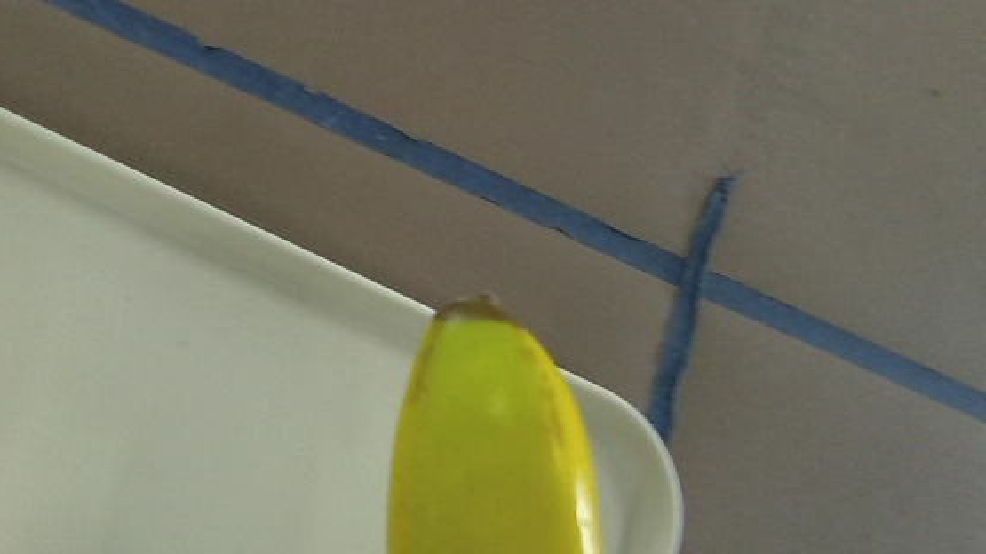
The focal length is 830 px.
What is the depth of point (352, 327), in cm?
23.4
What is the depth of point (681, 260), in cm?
27.1
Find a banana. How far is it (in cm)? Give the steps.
Location: (494, 547)
Endpoints: (390, 502), (593, 485)
Apparent span = √((593 - 390)² + (502 - 485)²) = 204 px
Actual span ≈ 3.3 cm
Depth = focal length · actual span / apparent span = 830 · 3.3 / 204 = 13.4 cm
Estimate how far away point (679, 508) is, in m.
0.248
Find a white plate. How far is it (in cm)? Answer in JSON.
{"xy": [139, 396], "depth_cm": 21.6}
